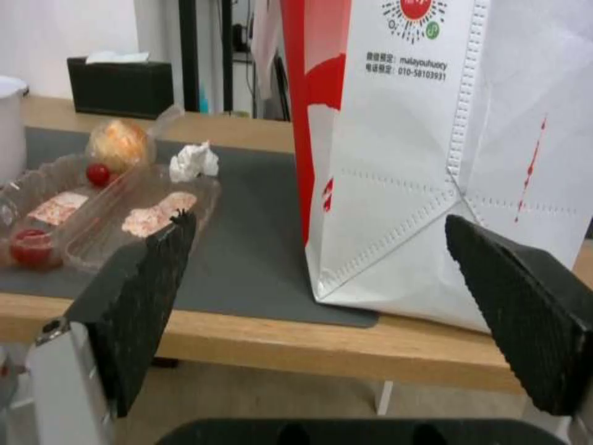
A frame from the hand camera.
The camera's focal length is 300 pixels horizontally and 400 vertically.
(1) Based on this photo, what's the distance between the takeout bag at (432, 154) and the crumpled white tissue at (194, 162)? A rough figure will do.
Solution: Close to 0.36 m.
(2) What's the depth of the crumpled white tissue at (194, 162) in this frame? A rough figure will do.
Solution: Close to 0.48 m.
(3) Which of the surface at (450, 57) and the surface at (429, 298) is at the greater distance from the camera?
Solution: The surface at (429, 298), it's more distant.
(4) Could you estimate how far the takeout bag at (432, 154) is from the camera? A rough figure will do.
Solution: Around 0.23 m.
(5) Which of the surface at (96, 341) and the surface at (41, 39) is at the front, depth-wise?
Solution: The surface at (96, 341) is nearer.
